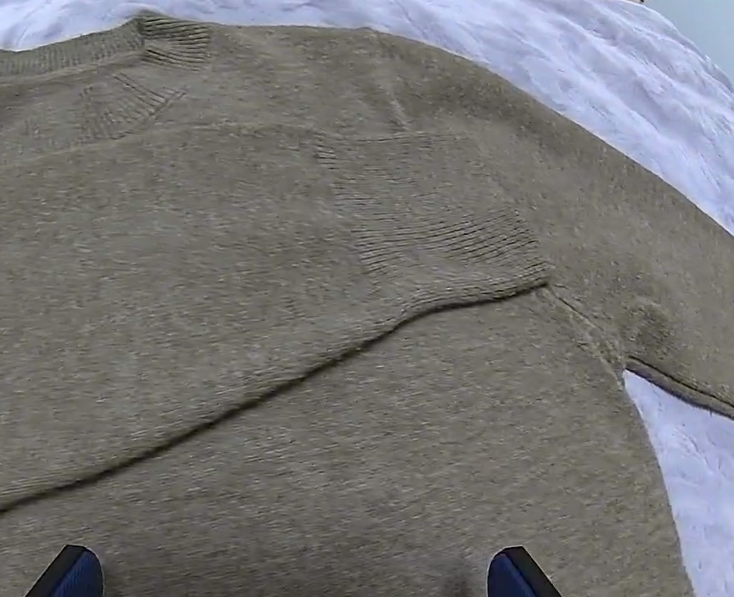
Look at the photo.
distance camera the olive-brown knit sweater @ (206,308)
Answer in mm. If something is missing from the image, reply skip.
149 mm
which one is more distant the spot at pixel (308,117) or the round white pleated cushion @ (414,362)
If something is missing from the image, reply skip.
skip
